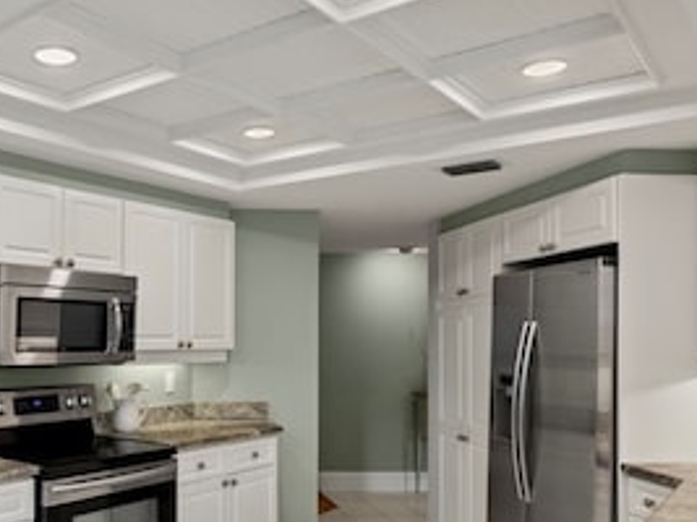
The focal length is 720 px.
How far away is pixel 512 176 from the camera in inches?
161

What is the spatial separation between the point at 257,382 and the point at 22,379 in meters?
1.67

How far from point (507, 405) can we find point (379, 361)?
337 centimetres

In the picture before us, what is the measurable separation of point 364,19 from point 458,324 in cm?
285

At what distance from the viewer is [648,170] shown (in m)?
3.71

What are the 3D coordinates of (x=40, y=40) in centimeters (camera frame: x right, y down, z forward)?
(-103, -74, 233)

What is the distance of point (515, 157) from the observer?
368 cm

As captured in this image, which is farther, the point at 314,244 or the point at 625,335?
the point at 314,244

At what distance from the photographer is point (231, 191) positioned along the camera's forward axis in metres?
4.16

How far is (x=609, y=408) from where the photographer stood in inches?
140

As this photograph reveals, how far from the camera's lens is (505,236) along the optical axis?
446 centimetres

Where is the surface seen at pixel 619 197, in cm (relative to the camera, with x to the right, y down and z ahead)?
(113, -26, 366)

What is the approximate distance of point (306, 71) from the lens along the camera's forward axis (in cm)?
280

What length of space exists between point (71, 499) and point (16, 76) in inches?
66.4

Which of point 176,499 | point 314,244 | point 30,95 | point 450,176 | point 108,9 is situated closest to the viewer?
point 108,9

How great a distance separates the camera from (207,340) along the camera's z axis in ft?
13.7

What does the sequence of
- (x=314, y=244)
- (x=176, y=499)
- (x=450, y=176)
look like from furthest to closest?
(x=314, y=244) > (x=450, y=176) > (x=176, y=499)

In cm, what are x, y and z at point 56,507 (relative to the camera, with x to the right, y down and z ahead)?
(-116, 99, 263)

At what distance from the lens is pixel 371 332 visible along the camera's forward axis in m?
7.36

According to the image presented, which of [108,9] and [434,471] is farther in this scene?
[434,471]

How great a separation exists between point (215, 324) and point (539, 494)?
192 cm

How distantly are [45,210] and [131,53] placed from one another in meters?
1.10

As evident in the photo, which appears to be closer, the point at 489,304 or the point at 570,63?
the point at 570,63
